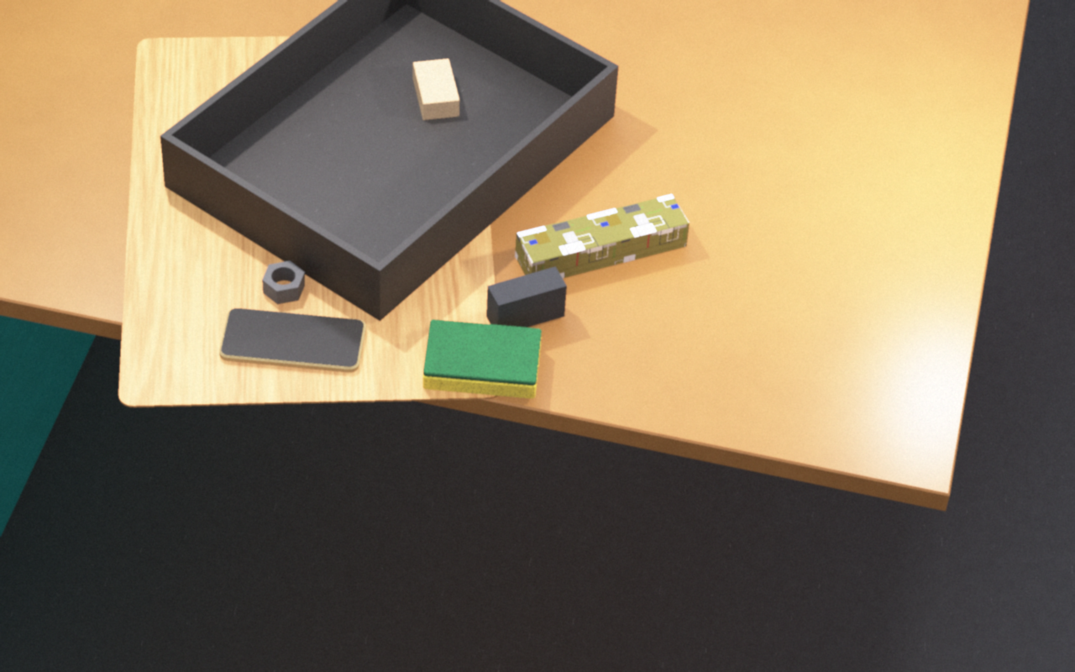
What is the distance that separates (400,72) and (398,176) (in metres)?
0.17

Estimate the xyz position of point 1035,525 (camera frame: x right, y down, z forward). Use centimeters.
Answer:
(65.9, 25.1, 343.9)

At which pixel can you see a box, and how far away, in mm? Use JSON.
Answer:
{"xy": [436, 89], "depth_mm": 2842}

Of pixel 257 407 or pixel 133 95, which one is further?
pixel 257 407

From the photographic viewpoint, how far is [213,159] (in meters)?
2.79

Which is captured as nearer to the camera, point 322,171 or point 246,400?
point 246,400

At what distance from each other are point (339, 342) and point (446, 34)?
48.6 cm

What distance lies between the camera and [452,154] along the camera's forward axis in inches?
110.67

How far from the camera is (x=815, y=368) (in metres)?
2.63

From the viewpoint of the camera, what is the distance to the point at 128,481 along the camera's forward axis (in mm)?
3422

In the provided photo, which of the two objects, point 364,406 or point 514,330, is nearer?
point 514,330

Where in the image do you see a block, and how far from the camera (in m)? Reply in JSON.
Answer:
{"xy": [527, 299], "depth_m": 2.620}

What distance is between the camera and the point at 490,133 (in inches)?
111.67

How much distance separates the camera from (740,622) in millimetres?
3313

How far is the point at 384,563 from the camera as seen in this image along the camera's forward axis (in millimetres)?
3351

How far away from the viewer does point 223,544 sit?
3.36 metres

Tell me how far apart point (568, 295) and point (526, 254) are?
0.06 meters

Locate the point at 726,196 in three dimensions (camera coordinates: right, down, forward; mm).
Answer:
(203, -151, 2795)

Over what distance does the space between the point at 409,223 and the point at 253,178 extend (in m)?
0.18
